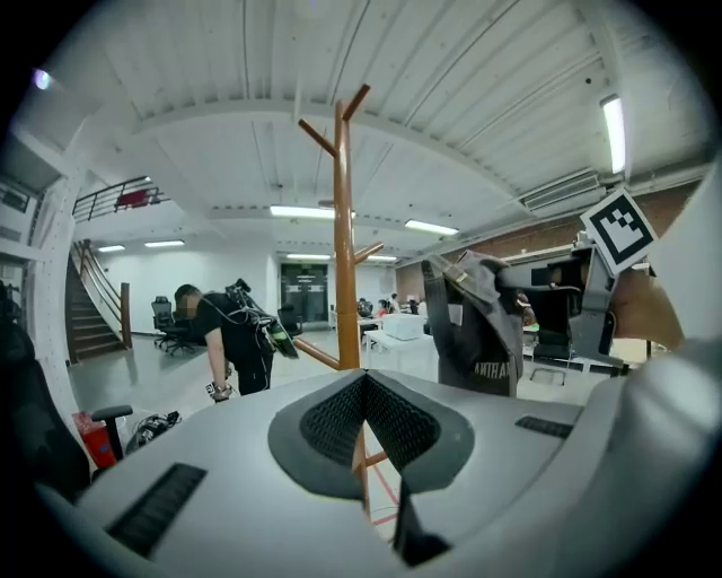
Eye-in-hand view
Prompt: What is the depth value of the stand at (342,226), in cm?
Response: 25.8 cm

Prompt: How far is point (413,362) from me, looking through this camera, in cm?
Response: 268.7 cm

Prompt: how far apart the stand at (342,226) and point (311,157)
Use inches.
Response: 80.0 in

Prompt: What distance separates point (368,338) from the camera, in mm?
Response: 2212 mm

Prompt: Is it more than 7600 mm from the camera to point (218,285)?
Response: no

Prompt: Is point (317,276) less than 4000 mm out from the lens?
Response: no

